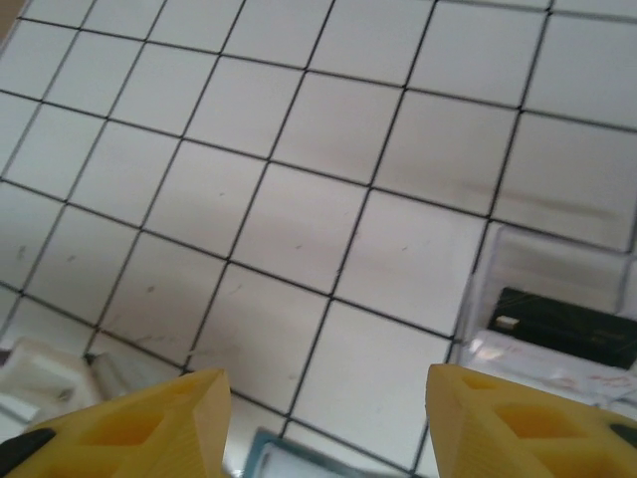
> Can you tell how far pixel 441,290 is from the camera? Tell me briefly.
The depth is 0.307 m.
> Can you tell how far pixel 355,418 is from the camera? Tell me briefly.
The depth is 0.297 m.
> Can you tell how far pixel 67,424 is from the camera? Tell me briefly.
The depth is 0.066 m.
